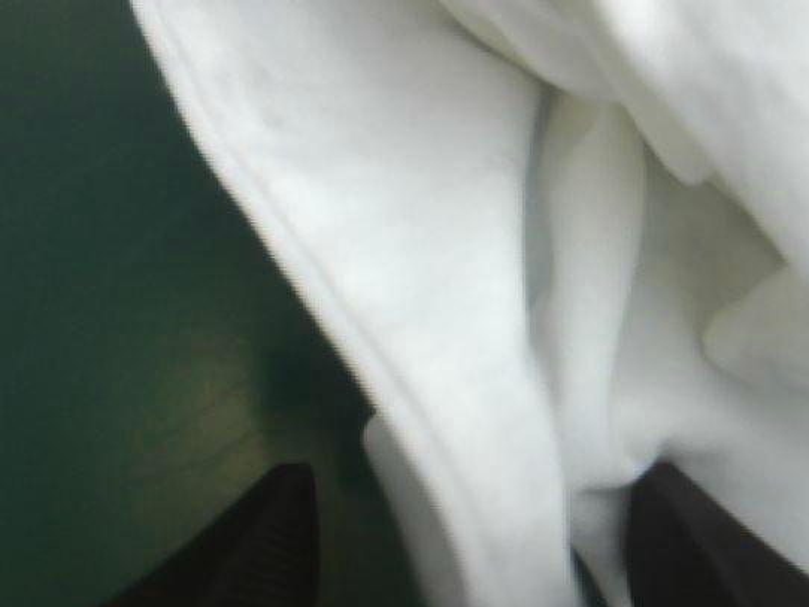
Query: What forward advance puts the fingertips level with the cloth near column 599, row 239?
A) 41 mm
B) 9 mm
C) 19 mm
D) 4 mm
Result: C
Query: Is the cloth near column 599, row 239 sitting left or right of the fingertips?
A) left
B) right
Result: B
